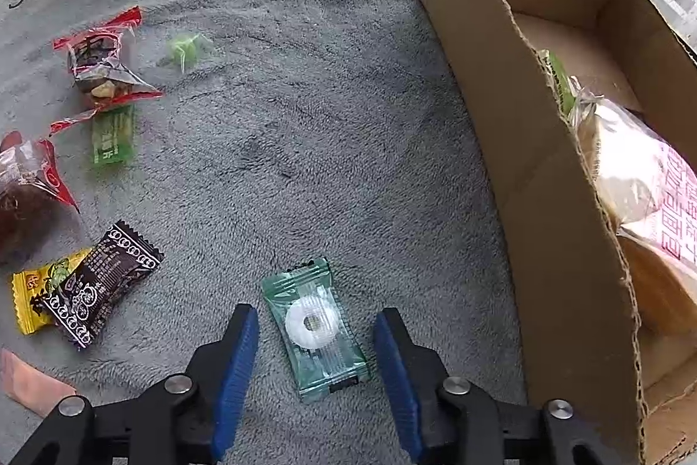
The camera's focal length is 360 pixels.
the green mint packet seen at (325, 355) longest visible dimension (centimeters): 4.5
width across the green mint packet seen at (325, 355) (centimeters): 2.3
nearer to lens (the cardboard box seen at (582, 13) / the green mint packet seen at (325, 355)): green mint packet
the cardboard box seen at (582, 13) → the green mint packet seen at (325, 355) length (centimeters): 28.0
